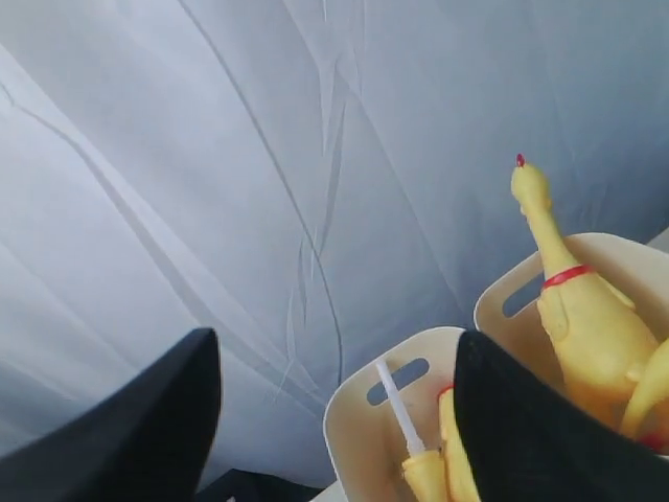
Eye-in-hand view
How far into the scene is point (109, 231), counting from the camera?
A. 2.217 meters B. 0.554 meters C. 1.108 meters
B.
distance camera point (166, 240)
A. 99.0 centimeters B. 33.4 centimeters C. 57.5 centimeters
C.
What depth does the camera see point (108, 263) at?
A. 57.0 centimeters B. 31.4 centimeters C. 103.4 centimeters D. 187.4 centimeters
A.
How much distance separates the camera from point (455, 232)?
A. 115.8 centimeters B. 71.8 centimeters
B.
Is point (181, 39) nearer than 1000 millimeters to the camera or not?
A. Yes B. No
A.
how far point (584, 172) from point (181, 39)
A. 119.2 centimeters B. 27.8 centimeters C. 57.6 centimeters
C.
